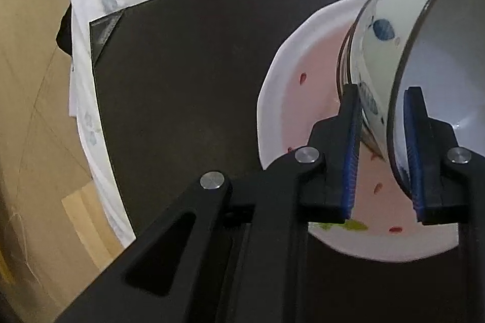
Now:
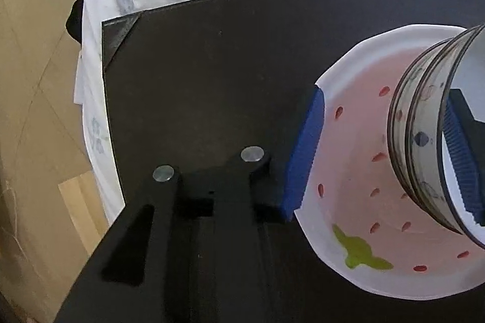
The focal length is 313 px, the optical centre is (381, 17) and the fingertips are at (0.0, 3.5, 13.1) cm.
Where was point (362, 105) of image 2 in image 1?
[324, 70]
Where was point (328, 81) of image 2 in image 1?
[288, 49]
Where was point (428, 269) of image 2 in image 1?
[404, 230]
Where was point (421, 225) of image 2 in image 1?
[393, 186]
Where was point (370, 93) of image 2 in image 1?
[329, 57]
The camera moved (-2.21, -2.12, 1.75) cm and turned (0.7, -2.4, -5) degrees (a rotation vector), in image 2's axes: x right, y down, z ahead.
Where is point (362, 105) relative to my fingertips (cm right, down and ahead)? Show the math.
Match in image 1: (324, 70)
Lens distortion: small
Corrected for the turn = (324, 70) rotated by (-0.7, 2.4, 5) degrees = (333, 69)
Disparity in y = 69 - 105 = -36 px
Pixels from centre = 69 - 17 = 52 px
Depth = (focal length * move down - pixels from centre * move ahead) / disparity = (313 * (-2.12) - 52 * 1.75) / (-36) = (-663.56 - 91) / (-36) = -754.56 / (-36) = 21.0 cm
Right of the camera ≈ -1.3 cm
Down from the camera ≈ 6.1 cm
Offset = (right, down, depth) - fingertips = (-1.3, 6.1, 21.0) - (0.0, 3.5, 13.1) = (-1.3, 2.6, 7.9) cm
Is that point where the fingertips would close? no
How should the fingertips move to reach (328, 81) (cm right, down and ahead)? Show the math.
Match in image 1: (288, 49)
Lens distortion: small
Corrected for the turn = (288, 49) rotated by (-0.7, 2.4, 5) degrees = (299, 45)
Disparity in y = 45 - 81 = -36 px
Pixels from centre = 45 - 17 = 28 px
Depth = (focal length * move down - pixels from centre * move ahead) / disparity = (313 * (-2.12) - 28 * 1.75) / (-36) = (-663.56 - 49) / (-36) = -712.56 / (-36) = 19.8 cm
Right of the camera ≈ -3.4 cm
Down from the camera ≈ 4.2 cm
Offset = (right, down, depth) - fingertips = (-3.4, 4.2, 19.8) - (0.0, 3.5, 13.1) = (-3.4, 0.7, 6.7) cm
Is that point where the fingertips would close? no
